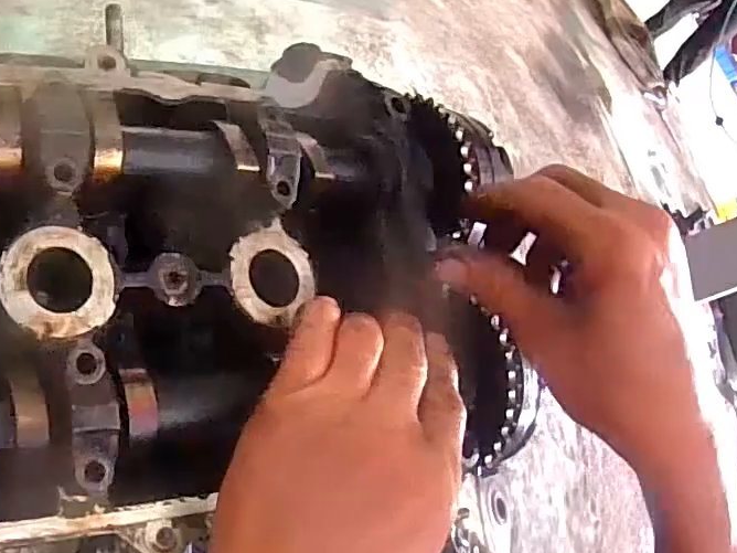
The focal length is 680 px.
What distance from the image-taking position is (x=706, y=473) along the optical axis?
0.783ft

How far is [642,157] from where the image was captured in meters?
2.438

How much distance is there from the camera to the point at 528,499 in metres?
1.274

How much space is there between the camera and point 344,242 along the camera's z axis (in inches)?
11.93

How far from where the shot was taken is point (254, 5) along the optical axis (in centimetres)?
120.7
